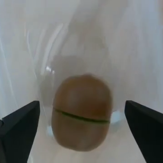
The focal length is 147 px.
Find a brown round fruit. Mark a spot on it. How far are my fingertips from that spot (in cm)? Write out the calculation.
Where the fingertips would meet: at (84, 108), depth ≈ 11.0 cm
Brown round fruit: at (80, 113), depth ≈ 11.0 cm
Ahead = object depth - fingertip depth = 11.0 - 11.0 = 0.0 cm
Right of the fingertips ≈ -0.3 cm
Down from the fingertips ≈ 0.3 cm
Distance = √(ahead² + right² + down²) = √(0.0² + (-0.3)² + 0.3²) = 0.4 cm
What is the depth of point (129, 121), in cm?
10.0
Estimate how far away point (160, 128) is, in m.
0.07
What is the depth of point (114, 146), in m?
0.17
